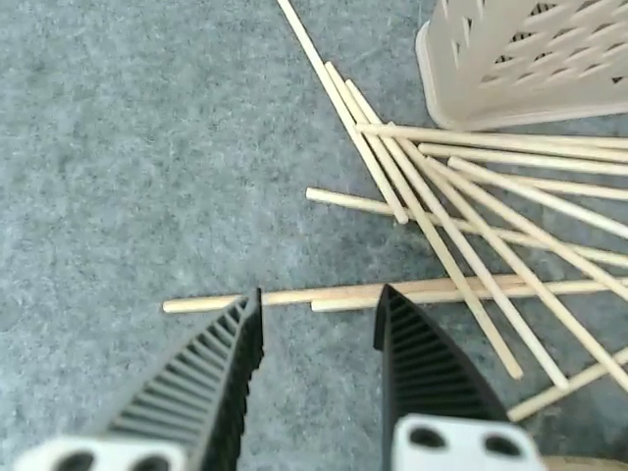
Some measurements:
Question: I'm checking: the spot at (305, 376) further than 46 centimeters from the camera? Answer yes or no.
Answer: no

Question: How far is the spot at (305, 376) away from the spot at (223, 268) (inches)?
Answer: About 3 inches apart.

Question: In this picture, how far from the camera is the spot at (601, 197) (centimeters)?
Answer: Depth: 22 centimeters.

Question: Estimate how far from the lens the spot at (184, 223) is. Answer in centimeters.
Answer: Somewhere near 23 centimeters.

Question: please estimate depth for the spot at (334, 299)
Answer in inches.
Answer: The spot at (334, 299) sits about 9 inches away.

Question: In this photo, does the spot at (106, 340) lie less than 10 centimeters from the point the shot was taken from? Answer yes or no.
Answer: no

